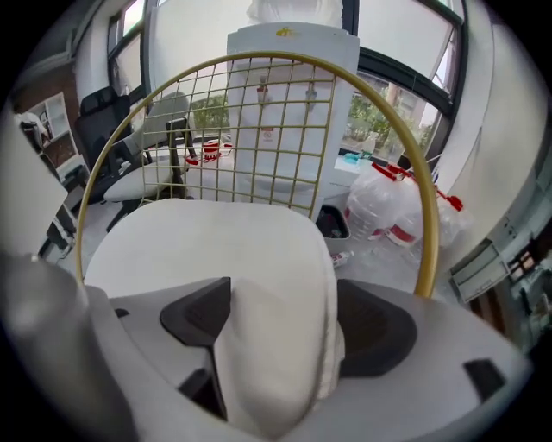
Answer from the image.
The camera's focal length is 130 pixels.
| depth at the spot at pixel (359,164) | 64cm |
| more distant of the spot at pixel (356,118) / the jugs at (392,211) | the spot at pixel (356,118) |
| nearer to lens (the spot at pixel (293,97) / the spot at pixel (392,170)) | the spot at pixel (293,97) |
| Euclidean the spot at pixel (238,164)–the jugs at (392,211) | 61cm |
| the spot at pixel (238,164) depth value | 36cm |
| proximity winner the spot at pixel (367,206) vs the spot at pixel (184,119) | the spot at pixel (184,119) |
| range the spot at pixel (359,164) to the spot at pixel (184,119) | 87cm |
